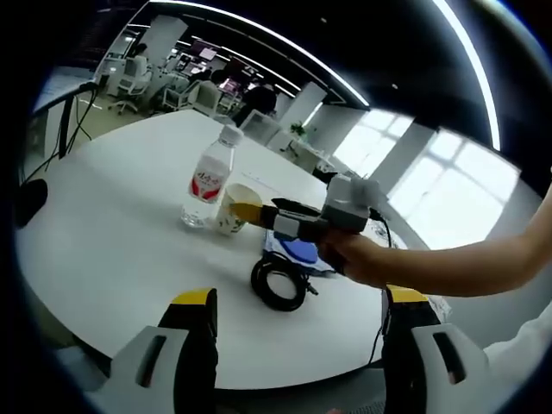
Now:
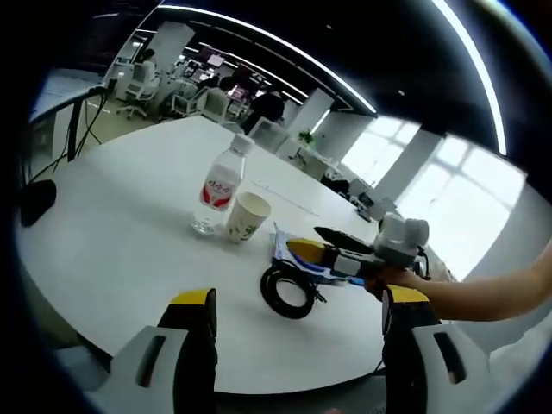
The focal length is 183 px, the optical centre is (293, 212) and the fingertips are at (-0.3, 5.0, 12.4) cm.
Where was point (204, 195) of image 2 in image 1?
[193, 187]
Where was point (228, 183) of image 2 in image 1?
[217, 174]
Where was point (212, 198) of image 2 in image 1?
[201, 190]
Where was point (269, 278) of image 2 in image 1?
[260, 270]
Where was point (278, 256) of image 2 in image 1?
[268, 248]
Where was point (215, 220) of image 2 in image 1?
[204, 213]
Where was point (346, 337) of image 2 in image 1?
[338, 330]
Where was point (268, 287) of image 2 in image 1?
[259, 280]
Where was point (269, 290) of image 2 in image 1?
[260, 283]
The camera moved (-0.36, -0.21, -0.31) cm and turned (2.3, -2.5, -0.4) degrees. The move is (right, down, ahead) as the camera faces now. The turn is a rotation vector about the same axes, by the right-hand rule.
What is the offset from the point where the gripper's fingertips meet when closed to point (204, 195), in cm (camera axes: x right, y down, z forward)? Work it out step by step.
Match in image 1: (193, 187)
Lens distortion: too large to triangulate
Depth ≈ 25.4 cm
Right of the camera ≈ -13.5 cm
Down from the camera ≈ -2.6 cm
From the fingertips = (right, down, depth) − fingertips = (-13.5, -2.6, 25.4) − (-0.3, 5.0, 12.4) = (-13.2, -7.6, 13.0) cm
If I closed now, would that point be between the fingertips? no
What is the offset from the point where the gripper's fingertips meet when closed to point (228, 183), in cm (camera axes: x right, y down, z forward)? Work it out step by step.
Match in image 1: (217, 174)
Lens distortion: small
Without the rotation = (217, 174) rotated by (-2.3, 2.5, 0.4) degrees = (227, 182)
Parallax in x = 227 − 228 = -1 px, too small to triangulate
Depth ≈ 25.3 cm
Right of the camera ≈ -9.4 cm
Down from the camera ≈ -4.3 cm
From the fingertips = (right, down, depth) − fingertips = (-9.4, -4.3, 25.3) − (-0.3, 5.0, 12.4) = (-9.1, -9.3, 12.9) cm
If I closed now, would that point be between the fingertips? no
